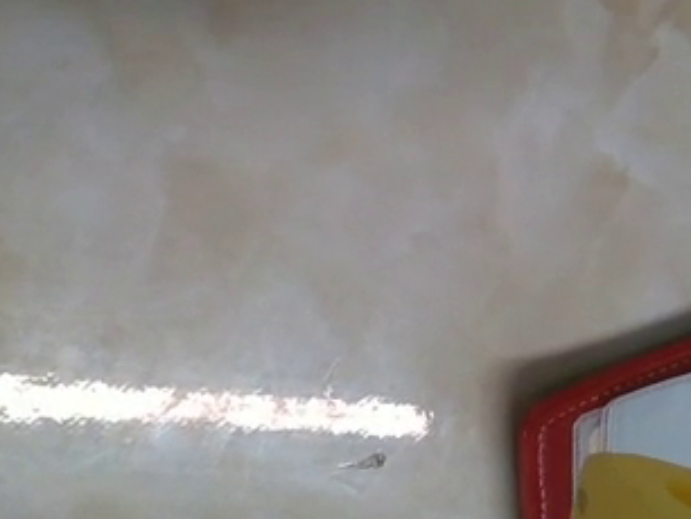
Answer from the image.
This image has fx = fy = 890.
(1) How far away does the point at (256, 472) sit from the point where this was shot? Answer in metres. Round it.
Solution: 0.17 metres
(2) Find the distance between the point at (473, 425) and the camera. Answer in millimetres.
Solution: 190 millimetres
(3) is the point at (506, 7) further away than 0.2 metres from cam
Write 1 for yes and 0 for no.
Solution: 0
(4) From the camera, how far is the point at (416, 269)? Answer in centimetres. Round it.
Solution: 17 centimetres
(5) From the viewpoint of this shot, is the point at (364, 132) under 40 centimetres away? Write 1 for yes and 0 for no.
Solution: 1
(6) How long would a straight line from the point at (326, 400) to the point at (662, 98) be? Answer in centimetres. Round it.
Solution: 9 centimetres
